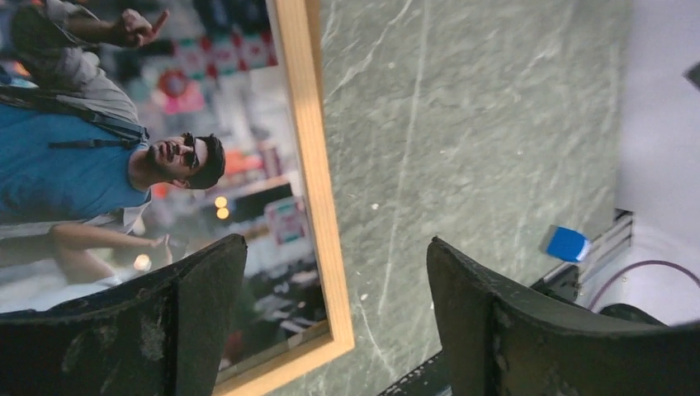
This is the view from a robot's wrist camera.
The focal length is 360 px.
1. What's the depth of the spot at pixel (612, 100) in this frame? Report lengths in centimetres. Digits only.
53.8
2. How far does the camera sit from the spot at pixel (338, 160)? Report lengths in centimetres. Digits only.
31.6
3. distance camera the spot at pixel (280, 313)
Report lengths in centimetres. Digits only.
31.3
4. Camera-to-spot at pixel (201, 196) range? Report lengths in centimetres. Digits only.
26.0
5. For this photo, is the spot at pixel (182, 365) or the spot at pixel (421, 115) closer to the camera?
spot at pixel (182, 365)
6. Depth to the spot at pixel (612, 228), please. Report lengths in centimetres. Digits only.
63.3
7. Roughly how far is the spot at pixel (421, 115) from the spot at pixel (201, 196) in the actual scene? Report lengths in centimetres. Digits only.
21.8
